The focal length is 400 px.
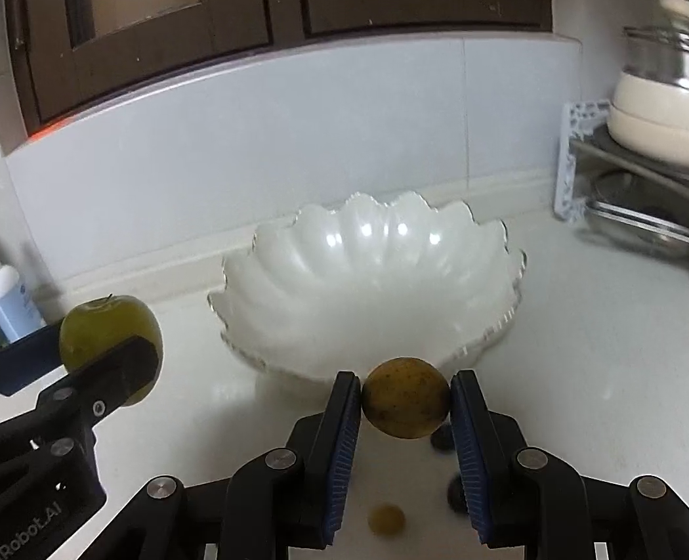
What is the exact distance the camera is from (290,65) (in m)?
0.394

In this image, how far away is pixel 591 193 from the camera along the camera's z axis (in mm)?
473

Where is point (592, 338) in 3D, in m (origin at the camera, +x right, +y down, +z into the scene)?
(0.228, 0.056, 0.322)

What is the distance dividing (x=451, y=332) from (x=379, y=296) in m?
0.097

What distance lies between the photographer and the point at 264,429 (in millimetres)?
312

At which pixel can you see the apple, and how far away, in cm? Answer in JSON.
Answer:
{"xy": [102, 334], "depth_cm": 13.4}

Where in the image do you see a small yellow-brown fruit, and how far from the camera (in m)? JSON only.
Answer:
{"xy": [405, 400], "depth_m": 0.114}

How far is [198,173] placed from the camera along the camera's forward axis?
43.9cm

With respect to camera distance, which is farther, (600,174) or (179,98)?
(600,174)

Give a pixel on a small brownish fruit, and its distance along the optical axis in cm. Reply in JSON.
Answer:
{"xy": [385, 518], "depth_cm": 21.7}

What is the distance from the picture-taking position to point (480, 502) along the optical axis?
0.071m

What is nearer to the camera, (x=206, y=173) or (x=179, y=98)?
(x=179, y=98)

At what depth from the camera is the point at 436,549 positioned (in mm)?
208

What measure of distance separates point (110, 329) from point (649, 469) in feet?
1.093

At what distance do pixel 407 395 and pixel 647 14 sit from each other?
0.678 meters

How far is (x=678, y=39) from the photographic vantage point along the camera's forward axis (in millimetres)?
245

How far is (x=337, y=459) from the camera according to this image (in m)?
0.086

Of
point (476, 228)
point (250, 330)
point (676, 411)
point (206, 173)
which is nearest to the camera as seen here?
point (676, 411)

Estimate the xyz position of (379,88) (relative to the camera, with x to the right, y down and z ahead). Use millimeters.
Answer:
(35, -217, 424)

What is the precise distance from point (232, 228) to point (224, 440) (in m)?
0.266
